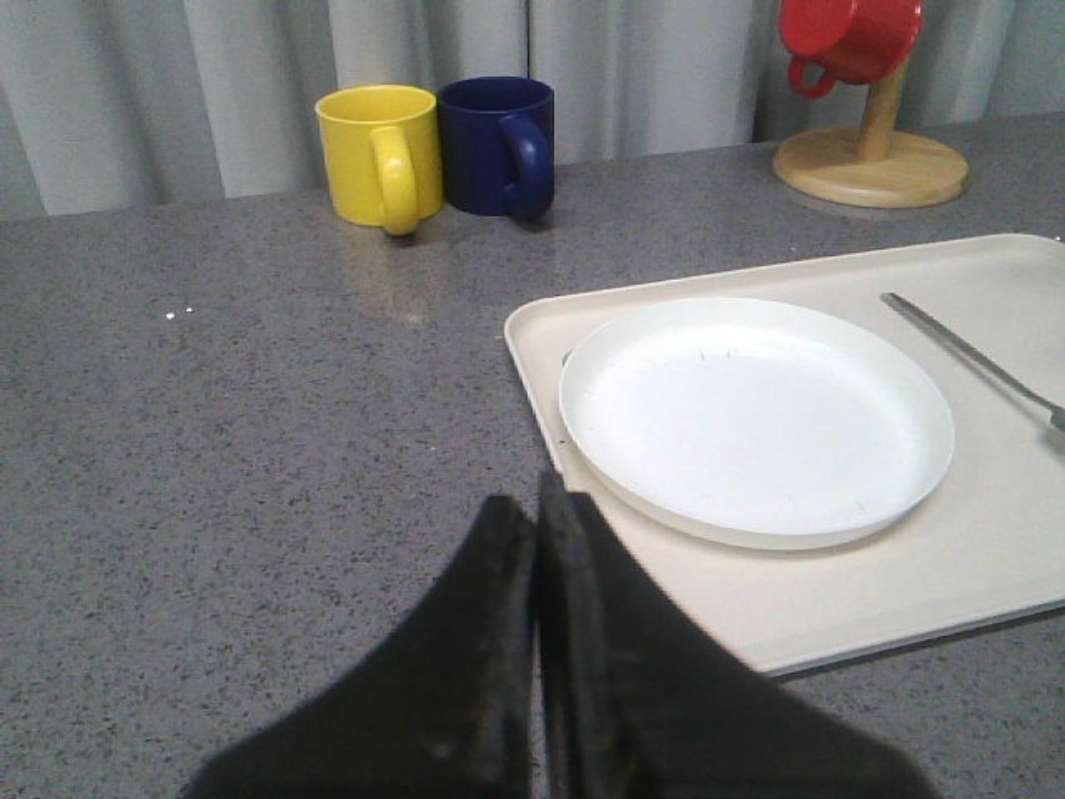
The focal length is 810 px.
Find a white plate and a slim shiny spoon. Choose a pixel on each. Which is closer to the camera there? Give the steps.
White plate: at (752, 423), depth ~ 40.7 cm
Slim shiny spoon: at (901, 303), depth ~ 49.5 cm
Comparison: 40.7 < 49.5
Closer: white plate
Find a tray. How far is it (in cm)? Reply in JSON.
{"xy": [974, 558], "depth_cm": 33.7}
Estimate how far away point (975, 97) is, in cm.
76.1
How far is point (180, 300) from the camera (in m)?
0.529
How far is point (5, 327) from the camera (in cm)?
50.9
